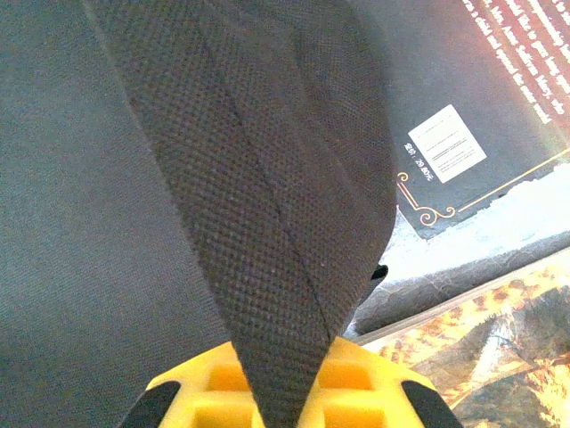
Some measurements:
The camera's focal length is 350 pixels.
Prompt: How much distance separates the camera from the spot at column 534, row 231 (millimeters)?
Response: About 175 millimeters

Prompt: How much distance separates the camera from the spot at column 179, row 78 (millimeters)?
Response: About 63 millimeters

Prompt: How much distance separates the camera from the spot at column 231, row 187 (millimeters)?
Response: About 64 millimeters

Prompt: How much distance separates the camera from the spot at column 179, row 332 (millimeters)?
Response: About 171 millimeters

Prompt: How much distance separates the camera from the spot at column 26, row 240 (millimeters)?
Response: About 174 millimeters

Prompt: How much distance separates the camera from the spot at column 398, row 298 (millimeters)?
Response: About 207 millimeters

